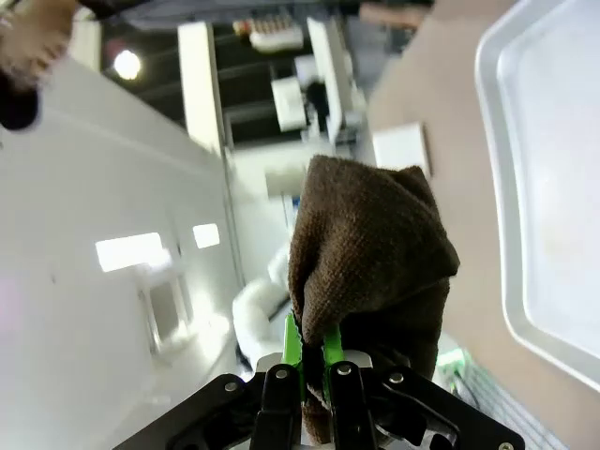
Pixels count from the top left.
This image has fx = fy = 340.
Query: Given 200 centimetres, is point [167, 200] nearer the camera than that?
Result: No.
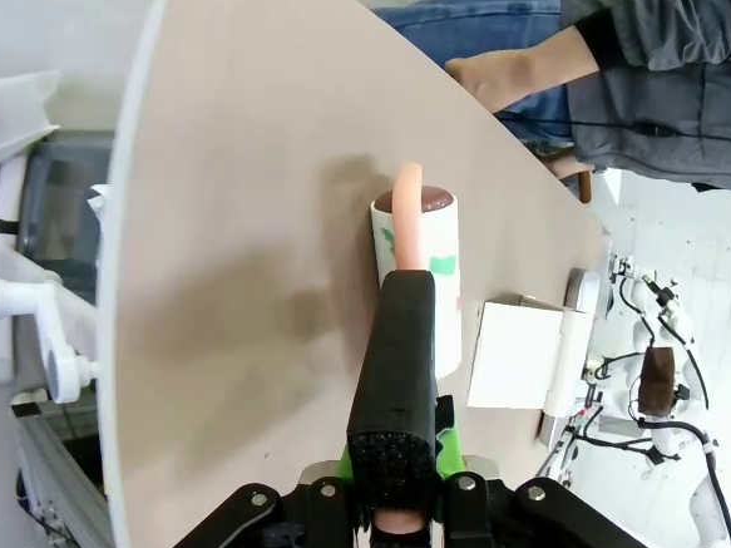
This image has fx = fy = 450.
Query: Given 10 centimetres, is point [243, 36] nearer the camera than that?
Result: No.
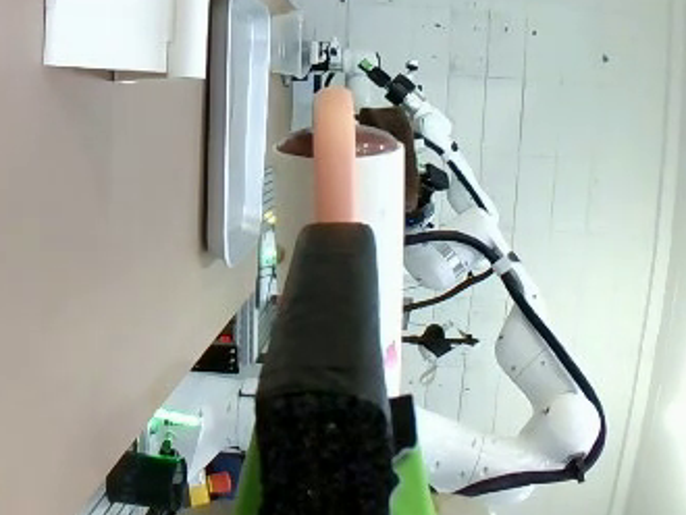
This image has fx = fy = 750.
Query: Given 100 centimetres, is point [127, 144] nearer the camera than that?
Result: Yes.
